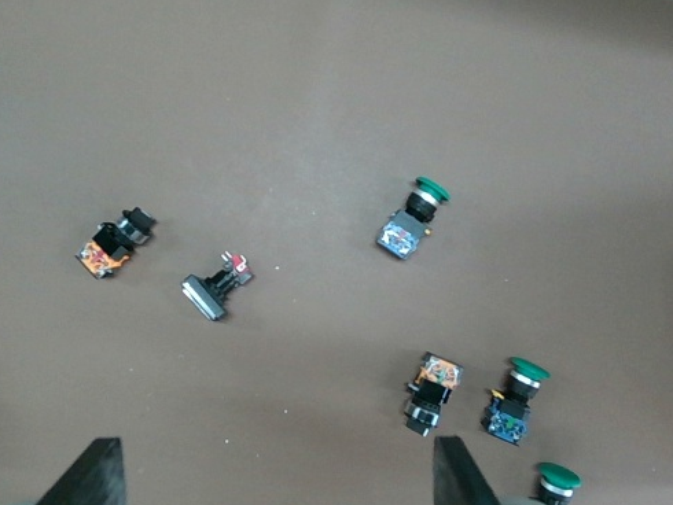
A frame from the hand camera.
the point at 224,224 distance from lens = 53.6 cm
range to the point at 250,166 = 53.8 cm
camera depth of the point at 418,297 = 53.9 cm
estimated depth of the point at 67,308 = 53.0 cm
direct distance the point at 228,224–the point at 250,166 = 6.3 cm
